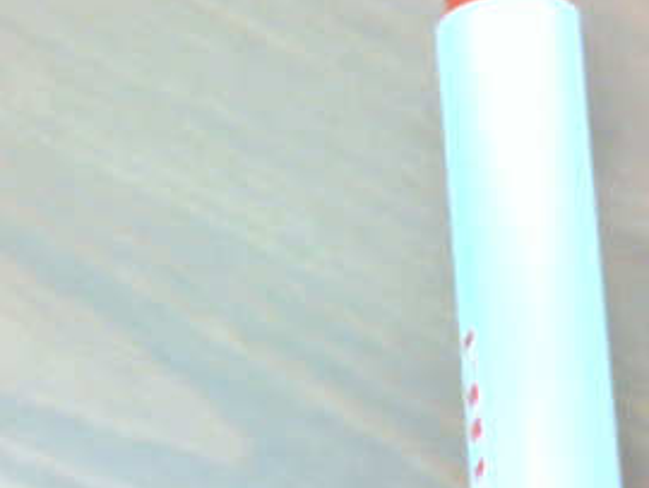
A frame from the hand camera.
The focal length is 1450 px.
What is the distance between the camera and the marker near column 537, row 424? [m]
0.158 m

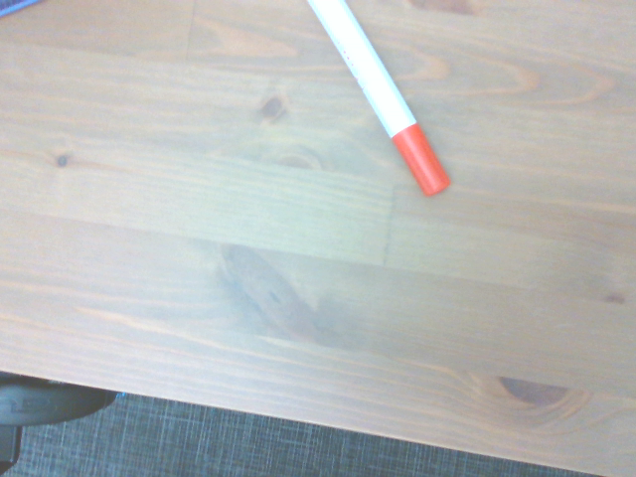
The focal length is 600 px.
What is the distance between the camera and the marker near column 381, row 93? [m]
0.305 m

